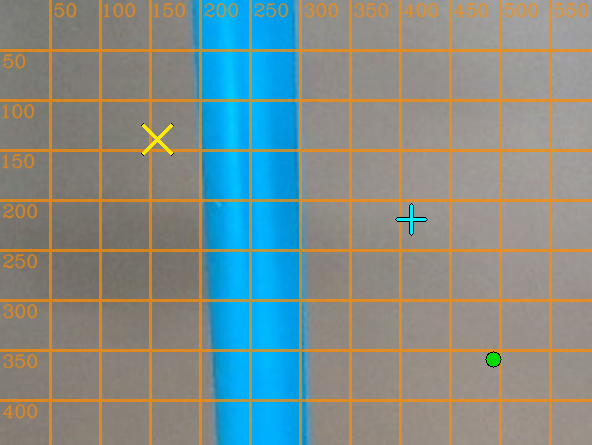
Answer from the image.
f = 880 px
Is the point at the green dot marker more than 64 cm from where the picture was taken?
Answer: no
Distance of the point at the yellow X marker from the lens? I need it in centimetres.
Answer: approx. 32 cm
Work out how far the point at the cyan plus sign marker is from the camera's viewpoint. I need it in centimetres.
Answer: approx. 32 cm
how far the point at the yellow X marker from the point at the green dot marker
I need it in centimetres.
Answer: approx. 15 cm
